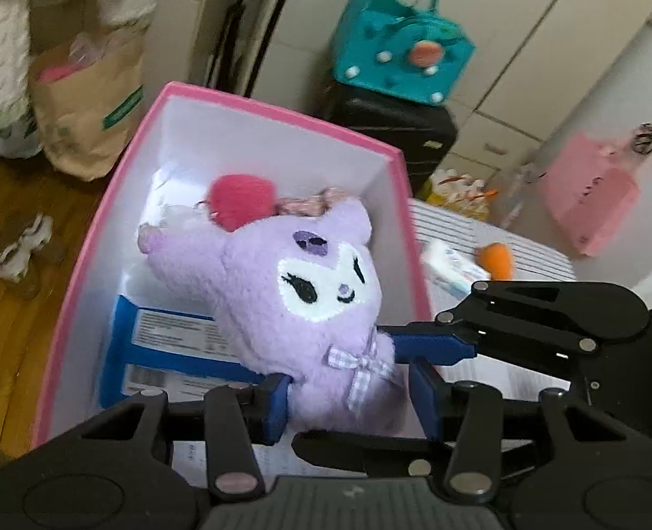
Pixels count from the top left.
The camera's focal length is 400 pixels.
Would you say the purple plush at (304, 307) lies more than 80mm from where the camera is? Yes
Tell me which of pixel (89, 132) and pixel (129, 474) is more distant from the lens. Pixel (89, 132)
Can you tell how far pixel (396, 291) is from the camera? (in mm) 285mm
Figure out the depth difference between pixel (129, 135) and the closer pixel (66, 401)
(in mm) 778mm
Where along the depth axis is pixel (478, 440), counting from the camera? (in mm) 73mm
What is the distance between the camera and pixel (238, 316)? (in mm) 137mm
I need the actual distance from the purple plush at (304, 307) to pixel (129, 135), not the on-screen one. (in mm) 1022mm
